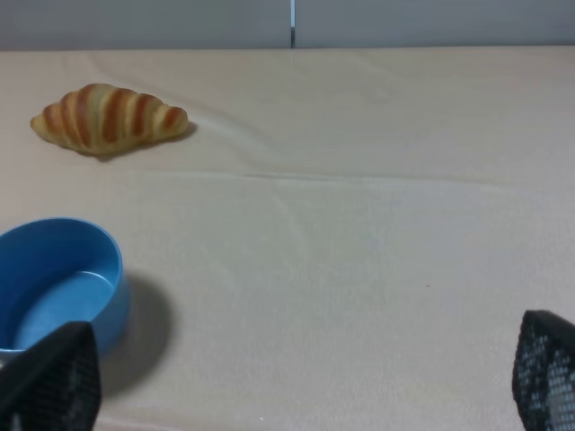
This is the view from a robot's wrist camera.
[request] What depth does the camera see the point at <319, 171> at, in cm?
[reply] 53.9
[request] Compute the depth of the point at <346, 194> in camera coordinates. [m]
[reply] 0.519
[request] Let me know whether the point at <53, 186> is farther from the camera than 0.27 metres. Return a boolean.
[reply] true
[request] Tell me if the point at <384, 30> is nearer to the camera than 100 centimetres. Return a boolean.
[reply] true
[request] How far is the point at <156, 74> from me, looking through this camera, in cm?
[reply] 64.8
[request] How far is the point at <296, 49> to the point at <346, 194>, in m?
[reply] 0.250
